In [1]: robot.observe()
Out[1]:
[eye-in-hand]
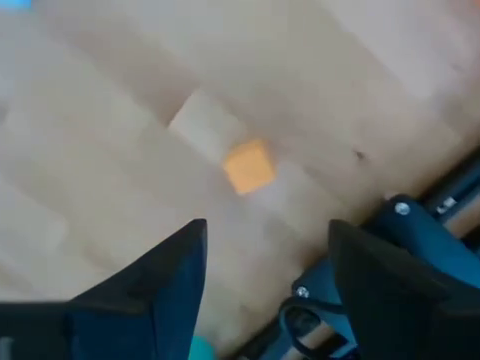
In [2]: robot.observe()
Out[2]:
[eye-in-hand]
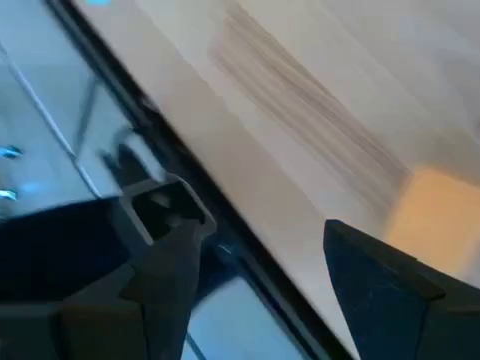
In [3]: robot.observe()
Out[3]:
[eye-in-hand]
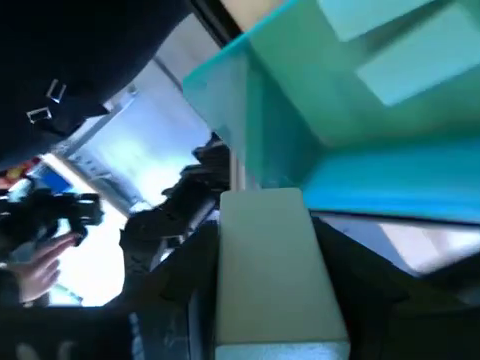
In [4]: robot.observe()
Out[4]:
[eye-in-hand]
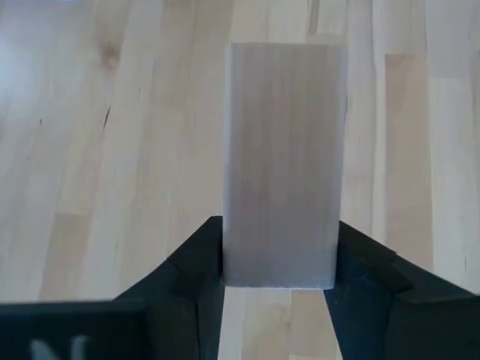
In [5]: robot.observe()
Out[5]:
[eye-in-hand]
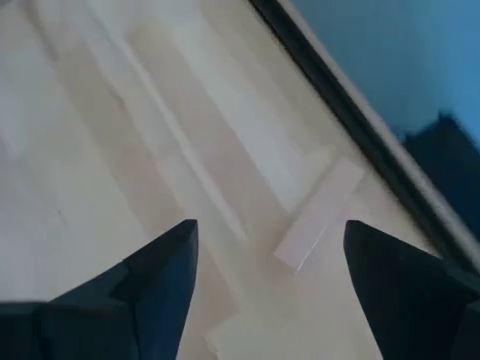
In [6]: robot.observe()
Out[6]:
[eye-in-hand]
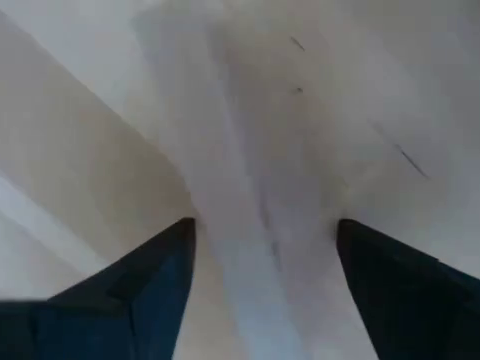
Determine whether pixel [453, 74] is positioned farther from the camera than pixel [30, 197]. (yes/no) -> No
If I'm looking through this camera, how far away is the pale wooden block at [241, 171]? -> ~0.106 m
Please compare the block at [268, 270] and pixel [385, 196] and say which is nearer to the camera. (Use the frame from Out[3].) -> The block at [268, 270]
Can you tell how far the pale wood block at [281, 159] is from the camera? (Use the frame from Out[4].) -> ~0.086 m
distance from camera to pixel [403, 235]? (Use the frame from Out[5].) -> ~0.336 m
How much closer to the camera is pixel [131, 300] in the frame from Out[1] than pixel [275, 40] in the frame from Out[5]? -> 0.320 m
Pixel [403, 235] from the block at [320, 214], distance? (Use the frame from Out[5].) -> ~0.088 m
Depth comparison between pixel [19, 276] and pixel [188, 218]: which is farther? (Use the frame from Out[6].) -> Pixel [19, 276]
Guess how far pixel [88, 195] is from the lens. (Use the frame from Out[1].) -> ~0.301 m
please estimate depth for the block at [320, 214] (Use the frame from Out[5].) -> ~0.345 m
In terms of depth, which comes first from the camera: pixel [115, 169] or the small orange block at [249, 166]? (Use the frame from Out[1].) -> The small orange block at [249, 166]
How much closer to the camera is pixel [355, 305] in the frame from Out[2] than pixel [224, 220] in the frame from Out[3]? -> 0.020 m
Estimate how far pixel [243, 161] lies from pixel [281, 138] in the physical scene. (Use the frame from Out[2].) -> ~0.031 m
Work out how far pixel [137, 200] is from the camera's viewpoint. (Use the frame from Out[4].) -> ~0.382 m
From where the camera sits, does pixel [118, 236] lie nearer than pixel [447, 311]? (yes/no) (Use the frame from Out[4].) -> No
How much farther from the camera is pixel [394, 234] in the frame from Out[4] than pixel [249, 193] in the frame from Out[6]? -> 0.239 m
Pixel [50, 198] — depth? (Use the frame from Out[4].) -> ~0.392 m
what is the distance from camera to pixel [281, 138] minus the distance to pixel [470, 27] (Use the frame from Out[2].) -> ~0.061 m
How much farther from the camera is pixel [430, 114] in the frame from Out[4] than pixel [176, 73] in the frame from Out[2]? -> 0.154 m
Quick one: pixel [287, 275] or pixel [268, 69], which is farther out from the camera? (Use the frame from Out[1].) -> Pixel [287, 275]
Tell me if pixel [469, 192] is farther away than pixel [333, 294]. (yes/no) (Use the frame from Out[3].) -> Yes
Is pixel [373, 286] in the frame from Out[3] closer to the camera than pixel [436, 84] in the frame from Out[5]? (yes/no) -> Yes
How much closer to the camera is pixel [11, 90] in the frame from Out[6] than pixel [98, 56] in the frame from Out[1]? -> 0.151 m
